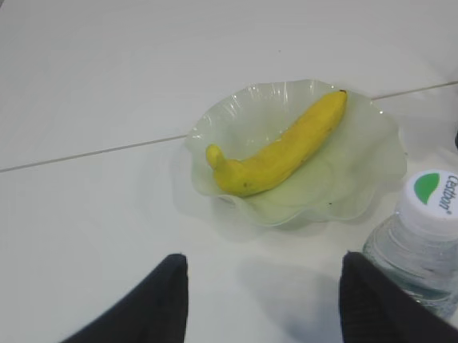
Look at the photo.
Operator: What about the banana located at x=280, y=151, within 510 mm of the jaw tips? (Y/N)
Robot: Y
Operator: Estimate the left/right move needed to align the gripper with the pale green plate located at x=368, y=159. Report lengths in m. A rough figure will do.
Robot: 0.11 m to the right
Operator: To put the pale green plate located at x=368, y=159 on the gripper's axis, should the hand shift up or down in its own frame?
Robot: down
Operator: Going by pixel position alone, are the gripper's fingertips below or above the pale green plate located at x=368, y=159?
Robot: below
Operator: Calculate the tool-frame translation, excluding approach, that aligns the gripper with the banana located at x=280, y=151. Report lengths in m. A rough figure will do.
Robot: 0.02 m to the right; 0.05 m down
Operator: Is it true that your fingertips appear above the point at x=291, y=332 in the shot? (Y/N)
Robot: Y
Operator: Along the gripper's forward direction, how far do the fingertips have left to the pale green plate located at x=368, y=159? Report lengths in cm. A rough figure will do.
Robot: 30 cm
